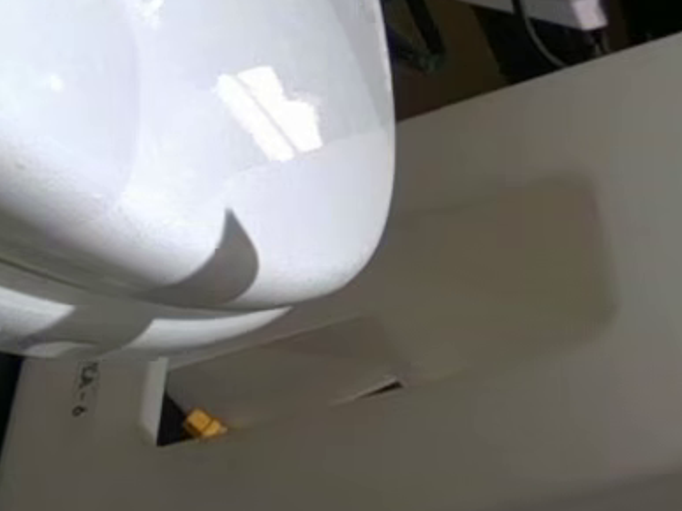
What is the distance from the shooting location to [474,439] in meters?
0.304

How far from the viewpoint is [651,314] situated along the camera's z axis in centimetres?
30.4

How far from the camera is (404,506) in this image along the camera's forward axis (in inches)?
11.80

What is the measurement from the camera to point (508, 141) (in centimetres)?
35.5

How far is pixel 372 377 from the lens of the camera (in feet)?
1.293

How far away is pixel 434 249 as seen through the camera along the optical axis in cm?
36.5

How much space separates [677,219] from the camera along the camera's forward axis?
1.032ft

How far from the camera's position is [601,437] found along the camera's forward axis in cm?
29.0

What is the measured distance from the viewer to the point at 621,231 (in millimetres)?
320
